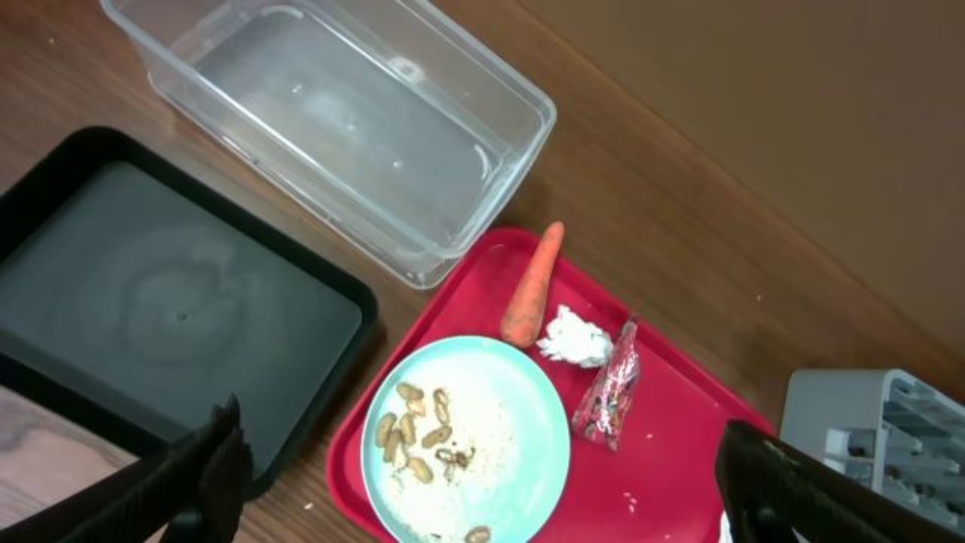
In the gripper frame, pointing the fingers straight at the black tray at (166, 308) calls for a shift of 25.4 centimeters to the left and 12.5 centimeters down.
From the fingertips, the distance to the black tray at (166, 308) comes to 38.8 centimeters.
